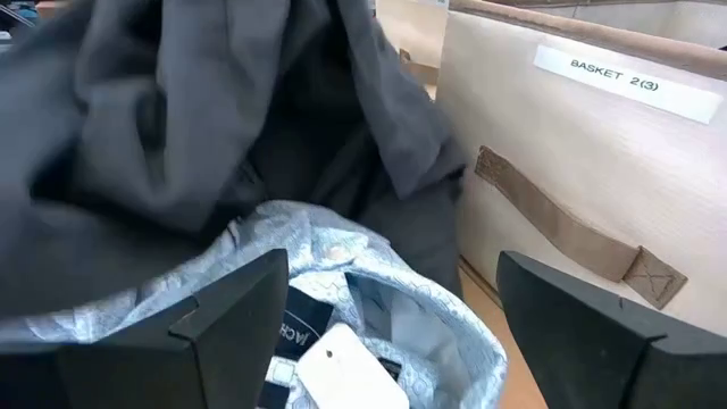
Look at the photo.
In the plane perpendicular to the gripper's axis, the tool must move to align with the white tag @ [673, 97] by 4.9 inches to the right and 1.7 inches up.
The fingertips would draw even with the white tag @ [673, 97] after a forward move of 2.9 inches.
